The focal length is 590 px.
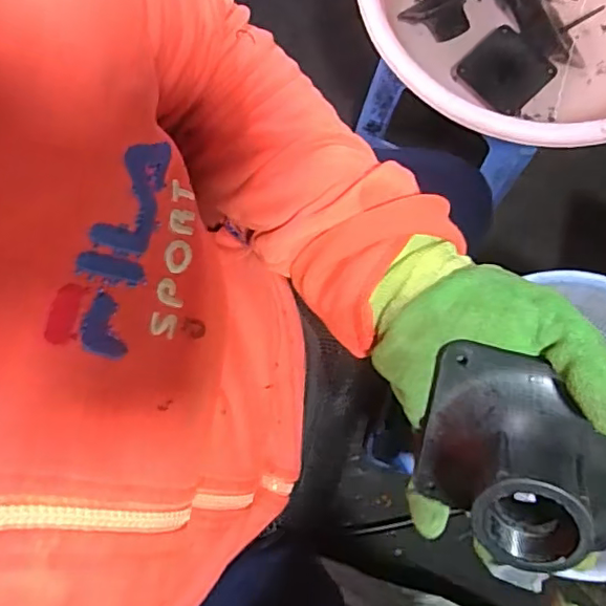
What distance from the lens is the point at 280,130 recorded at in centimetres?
30.1

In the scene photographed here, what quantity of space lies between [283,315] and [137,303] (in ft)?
0.629

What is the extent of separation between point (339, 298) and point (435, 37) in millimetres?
566

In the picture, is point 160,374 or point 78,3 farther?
point 160,374

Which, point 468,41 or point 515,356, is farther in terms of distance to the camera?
point 468,41

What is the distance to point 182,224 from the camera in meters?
0.228

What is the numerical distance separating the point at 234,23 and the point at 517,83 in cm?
49.3

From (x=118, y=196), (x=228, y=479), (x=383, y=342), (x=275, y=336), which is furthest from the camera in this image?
(x=275, y=336)

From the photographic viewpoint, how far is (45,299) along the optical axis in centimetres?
18.6

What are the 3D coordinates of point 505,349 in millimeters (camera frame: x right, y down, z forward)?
(89, 19, 262)

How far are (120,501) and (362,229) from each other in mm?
155

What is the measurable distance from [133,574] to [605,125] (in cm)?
60.3

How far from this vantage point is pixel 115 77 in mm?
191

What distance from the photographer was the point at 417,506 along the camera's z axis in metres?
0.303

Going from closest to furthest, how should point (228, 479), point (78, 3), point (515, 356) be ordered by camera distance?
point (78, 3)
point (515, 356)
point (228, 479)

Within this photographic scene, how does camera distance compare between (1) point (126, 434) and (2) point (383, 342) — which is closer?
(1) point (126, 434)

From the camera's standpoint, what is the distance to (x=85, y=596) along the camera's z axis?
21.7 centimetres

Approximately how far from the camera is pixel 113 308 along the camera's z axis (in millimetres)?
206

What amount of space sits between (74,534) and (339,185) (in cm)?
18.7

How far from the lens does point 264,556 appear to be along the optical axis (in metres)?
0.438

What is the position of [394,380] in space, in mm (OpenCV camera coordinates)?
(45, 36, 290)

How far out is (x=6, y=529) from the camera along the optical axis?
0.188m

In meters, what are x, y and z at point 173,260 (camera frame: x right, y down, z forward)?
(-0.049, -0.017, 0.223)
